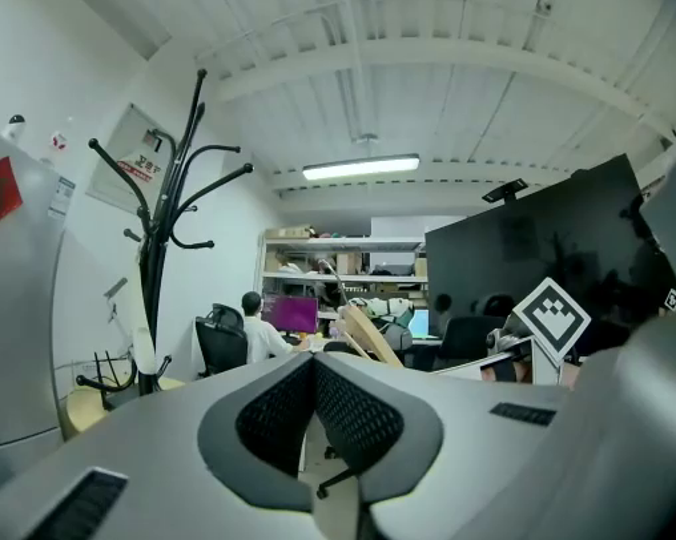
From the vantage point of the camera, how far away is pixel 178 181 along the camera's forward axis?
354 mm

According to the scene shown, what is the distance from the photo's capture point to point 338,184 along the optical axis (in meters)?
3.048

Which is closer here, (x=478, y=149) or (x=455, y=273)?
(x=455, y=273)

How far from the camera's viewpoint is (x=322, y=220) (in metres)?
3.474

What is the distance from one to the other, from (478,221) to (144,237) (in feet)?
4.643

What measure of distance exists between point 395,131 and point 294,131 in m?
1.123

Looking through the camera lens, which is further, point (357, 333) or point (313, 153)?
point (313, 153)

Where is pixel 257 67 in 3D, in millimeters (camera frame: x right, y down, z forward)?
(-610, -1631, 1059)

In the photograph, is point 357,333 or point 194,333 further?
point 194,333

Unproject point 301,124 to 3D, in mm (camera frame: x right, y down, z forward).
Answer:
(-361, -1545, 1780)

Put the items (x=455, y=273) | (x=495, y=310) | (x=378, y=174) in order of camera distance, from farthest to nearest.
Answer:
(x=378, y=174), (x=455, y=273), (x=495, y=310)

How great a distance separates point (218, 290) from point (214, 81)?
192.5 cm

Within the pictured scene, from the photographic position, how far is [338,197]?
3.067 meters

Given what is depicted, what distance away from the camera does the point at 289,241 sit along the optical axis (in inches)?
94.77

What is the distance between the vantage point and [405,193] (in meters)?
2.913

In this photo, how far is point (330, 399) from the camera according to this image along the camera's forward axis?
0.307 ft

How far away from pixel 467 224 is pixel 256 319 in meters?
1.686

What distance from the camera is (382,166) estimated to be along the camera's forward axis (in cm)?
183.7

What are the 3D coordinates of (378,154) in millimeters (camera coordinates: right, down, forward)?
(547, -1454, 2309)

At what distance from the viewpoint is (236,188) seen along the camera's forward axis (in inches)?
74.96

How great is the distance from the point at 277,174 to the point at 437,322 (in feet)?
9.136

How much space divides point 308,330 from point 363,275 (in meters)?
0.832

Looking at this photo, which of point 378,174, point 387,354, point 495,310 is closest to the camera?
point 387,354
